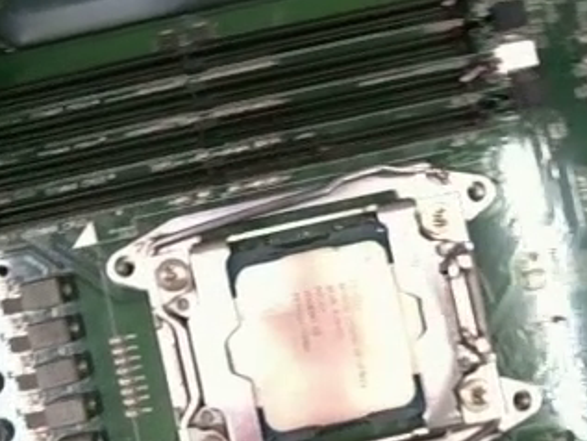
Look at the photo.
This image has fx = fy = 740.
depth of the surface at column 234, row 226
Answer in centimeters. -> Approximately 19.2 centimeters.
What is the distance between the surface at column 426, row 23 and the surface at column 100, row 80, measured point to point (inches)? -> About 3.4 inches.
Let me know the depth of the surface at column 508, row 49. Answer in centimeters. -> It's roughly 18.4 centimeters from the lens.
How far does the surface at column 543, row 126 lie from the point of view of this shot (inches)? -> About 7.9 inches from the camera.
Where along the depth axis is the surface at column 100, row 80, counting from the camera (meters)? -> It's about 0.194 meters away.
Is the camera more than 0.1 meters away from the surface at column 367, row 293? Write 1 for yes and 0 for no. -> 1
